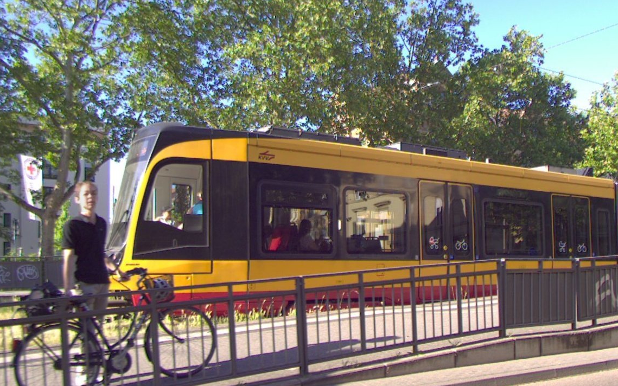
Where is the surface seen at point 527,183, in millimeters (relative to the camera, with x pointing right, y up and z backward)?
(5154, 208, -12531)

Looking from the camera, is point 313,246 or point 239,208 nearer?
point 239,208

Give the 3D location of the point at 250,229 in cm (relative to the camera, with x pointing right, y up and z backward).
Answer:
(-125, -76, -1148)

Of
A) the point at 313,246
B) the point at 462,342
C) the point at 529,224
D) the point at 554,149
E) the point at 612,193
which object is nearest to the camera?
the point at 462,342

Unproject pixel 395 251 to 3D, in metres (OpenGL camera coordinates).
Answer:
(1.67, -1.11, -10.29)

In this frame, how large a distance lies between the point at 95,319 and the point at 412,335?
3.40 m

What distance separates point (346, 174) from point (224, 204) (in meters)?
2.47

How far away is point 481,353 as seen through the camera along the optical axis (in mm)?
6167

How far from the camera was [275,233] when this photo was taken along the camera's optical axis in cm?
937

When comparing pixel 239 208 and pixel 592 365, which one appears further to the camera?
pixel 239 208

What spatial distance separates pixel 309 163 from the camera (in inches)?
382

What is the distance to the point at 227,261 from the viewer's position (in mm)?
8745

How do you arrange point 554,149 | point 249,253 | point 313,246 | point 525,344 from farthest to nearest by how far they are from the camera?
1. point 554,149
2. point 313,246
3. point 249,253
4. point 525,344

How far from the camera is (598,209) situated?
1378 centimetres

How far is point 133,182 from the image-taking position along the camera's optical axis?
10.3 metres

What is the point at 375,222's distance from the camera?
11.2 meters

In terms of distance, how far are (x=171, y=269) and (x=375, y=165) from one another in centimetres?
433

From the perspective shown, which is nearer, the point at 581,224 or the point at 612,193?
the point at 581,224

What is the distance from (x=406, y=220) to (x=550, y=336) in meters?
4.32

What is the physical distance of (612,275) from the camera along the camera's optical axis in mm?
7792

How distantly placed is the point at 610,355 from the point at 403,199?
4.88m

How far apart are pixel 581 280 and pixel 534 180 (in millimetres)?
5622

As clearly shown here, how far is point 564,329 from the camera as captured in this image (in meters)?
6.97
